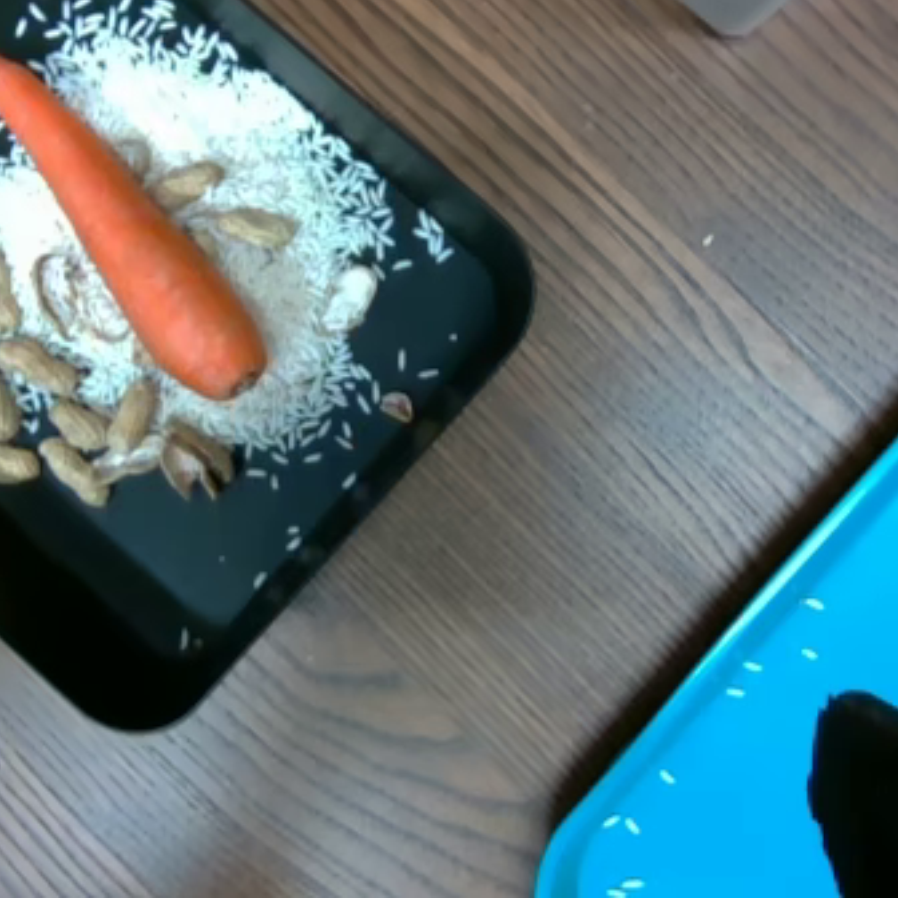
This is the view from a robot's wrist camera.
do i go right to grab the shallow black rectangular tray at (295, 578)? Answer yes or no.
No

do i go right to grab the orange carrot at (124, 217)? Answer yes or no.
No

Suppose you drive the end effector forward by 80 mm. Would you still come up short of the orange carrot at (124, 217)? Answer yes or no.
Yes

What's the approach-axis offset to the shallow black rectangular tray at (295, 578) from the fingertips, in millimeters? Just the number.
156

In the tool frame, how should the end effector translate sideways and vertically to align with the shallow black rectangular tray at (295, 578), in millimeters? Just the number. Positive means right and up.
(-34, -95)

